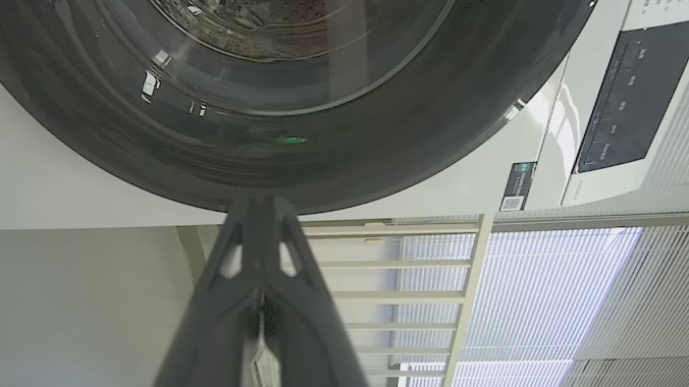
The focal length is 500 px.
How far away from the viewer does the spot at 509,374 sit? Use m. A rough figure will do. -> 2.01 m.
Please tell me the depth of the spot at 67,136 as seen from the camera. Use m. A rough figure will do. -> 0.37 m.
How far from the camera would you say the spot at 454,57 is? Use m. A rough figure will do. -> 0.38 m.
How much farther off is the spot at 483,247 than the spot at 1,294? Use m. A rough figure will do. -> 0.94 m.
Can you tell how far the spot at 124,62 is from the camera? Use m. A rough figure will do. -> 0.37 m.
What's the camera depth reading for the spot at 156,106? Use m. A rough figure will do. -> 0.39 m.
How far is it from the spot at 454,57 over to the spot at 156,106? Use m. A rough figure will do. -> 0.24 m.
